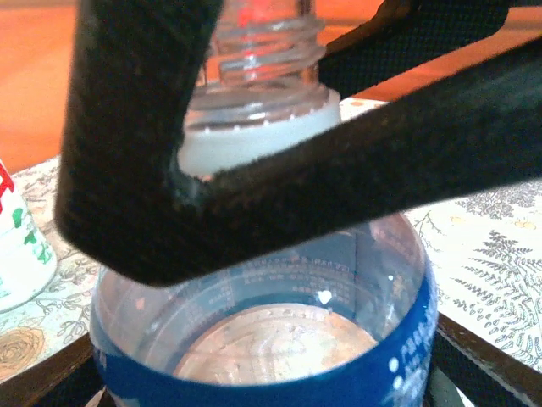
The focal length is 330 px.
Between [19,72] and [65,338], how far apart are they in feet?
1.290

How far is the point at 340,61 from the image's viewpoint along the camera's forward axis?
0.069 m

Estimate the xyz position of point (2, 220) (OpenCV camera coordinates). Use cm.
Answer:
(-17.0, 1.1, 20.7)

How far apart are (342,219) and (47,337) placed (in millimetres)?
248

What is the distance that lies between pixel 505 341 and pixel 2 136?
0.573 metres

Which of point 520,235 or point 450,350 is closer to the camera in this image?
point 450,350

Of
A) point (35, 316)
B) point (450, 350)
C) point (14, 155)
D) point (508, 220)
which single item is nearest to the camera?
point (450, 350)

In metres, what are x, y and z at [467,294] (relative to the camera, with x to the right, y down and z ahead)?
(0.137, 0.064, 0.228)

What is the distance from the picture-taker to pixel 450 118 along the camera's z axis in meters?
0.029

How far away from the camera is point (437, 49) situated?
70 millimetres

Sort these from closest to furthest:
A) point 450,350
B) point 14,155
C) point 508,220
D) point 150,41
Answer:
point 150,41, point 450,350, point 508,220, point 14,155

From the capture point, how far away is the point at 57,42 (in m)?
0.458

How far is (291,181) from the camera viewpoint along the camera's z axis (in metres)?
0.032

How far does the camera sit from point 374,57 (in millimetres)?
70

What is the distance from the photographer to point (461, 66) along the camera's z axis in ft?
1.789

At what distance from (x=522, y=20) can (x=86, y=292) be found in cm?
64.9

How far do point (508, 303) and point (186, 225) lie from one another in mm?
260

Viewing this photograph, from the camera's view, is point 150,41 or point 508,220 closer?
point 150,41

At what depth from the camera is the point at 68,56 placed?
476 millimetres

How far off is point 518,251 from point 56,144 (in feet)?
1.907

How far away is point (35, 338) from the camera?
21.0 centimetres

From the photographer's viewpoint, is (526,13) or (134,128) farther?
(526,13)

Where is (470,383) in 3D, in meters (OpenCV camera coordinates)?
(0.037, 0.034, 0.061)
